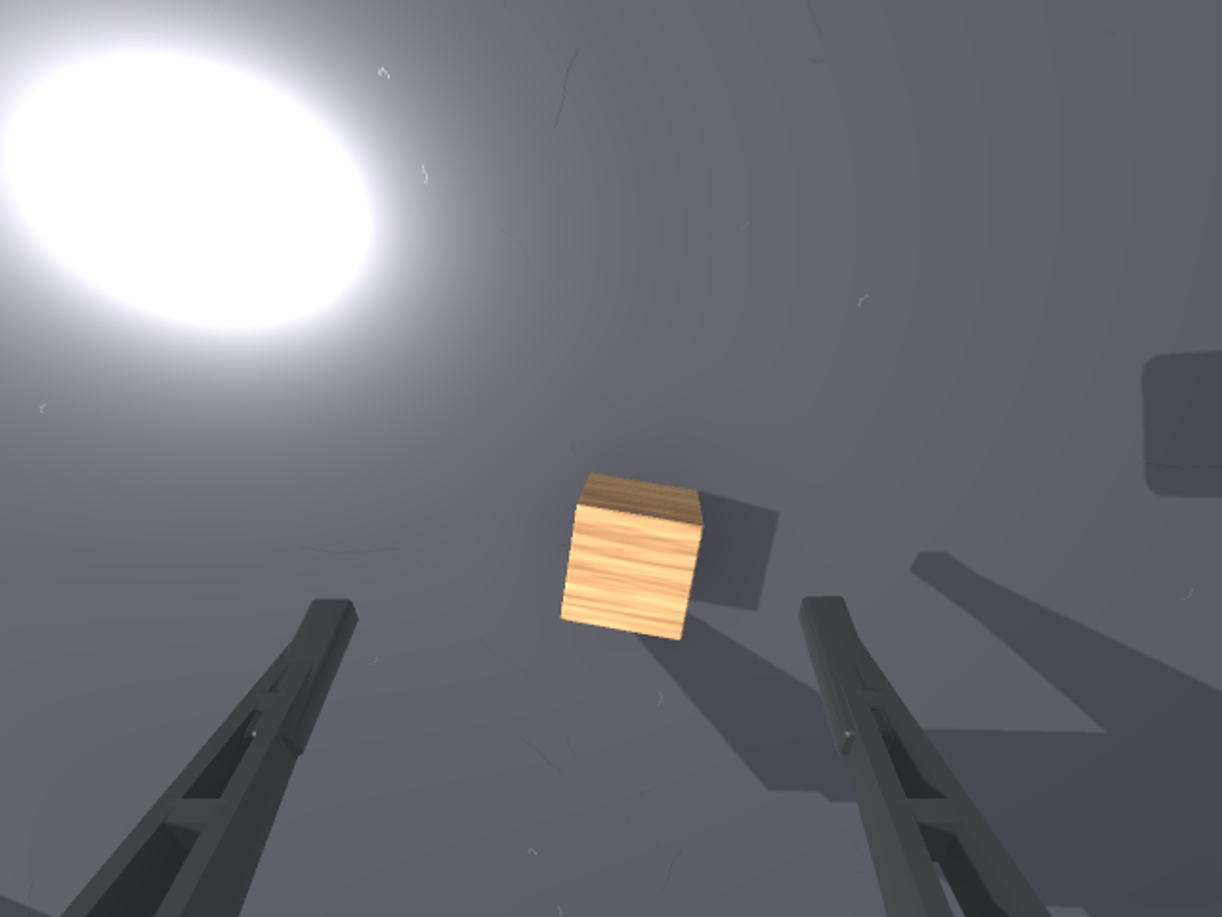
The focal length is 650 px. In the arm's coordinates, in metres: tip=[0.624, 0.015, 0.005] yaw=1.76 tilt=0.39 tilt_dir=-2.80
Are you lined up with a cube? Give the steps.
Cube: at (632, 556)
Where the gripper would land: (590, 559)
Offset right in the image ≈ 0.011 m
Offset up in the image ≈ 0.000 m
Image right, in the arm's axes = (cos(yaw), sin(yaw)) = (cos(1.76), sin(1.76)) = (-0.188, 0.982)
Image up, in the arm's axes = (-sin(yaw), cos(yaw)) = (-0.982, -0.188)
Move = offset right · image right + offset up · image up = 0.011 · (-0.188, 0.982) + 0.000 · (-0.982, -0.188) = (-0.002, 0.011) m
Goal = tip + move = (0.624, 0.015) + (-0.002, 0.011) = (0.622, 0.026) m
Length of the move = √((-0.002)² + 0.011²) = 0.011 m
Lined up (within 0.02 m)? 0.011 < 0.02, so yes
